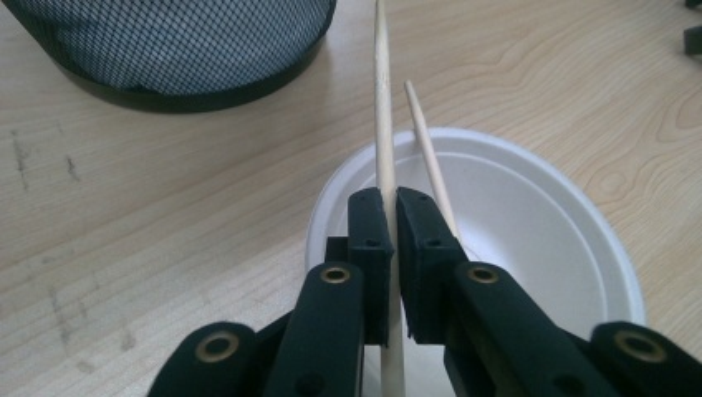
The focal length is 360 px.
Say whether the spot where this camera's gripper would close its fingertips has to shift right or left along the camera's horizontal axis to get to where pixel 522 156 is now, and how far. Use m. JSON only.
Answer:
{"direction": "right", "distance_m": 0.071}

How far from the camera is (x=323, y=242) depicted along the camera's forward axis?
13.6 cm

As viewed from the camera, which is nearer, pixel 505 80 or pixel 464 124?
pixel 464 124

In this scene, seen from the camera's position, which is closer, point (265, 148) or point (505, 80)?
point (265, 148)

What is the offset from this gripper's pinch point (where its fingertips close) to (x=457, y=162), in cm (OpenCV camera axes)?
(4.3, -2.5, 6.3)

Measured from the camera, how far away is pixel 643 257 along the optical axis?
8.13 inches

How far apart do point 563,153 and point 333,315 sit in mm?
237

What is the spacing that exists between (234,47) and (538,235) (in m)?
0.18

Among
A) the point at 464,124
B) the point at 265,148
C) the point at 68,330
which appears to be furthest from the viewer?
the point at 464,124

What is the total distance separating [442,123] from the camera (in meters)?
0.24

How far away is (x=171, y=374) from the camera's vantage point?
52 millimetres

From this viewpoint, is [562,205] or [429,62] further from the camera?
[429,62]

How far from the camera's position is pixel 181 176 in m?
0.19

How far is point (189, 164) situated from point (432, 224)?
0.16 metres

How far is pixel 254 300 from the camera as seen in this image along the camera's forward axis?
0.546 ft

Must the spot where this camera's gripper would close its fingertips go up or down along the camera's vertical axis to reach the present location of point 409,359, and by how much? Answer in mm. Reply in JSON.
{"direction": "down", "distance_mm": 65}

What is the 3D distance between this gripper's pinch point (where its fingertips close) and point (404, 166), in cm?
6.0

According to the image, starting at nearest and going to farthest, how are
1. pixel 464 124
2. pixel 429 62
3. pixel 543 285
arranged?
pixel 543 285 < pixel 464 124 < pixel 429 62

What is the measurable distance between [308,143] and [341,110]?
3.5cm

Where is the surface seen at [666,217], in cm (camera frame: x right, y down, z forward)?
(19.7, 1.2, 22.3)

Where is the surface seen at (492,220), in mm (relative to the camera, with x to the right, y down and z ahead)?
(74, 12, 189)

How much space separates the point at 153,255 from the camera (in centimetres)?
17.0

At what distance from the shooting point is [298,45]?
0.22 m

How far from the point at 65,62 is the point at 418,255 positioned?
0.23 m

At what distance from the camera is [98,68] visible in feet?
0.64

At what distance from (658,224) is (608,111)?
95 millimetres

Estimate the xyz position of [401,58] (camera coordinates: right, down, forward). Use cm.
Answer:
(3.7, -10.5, 26.8)
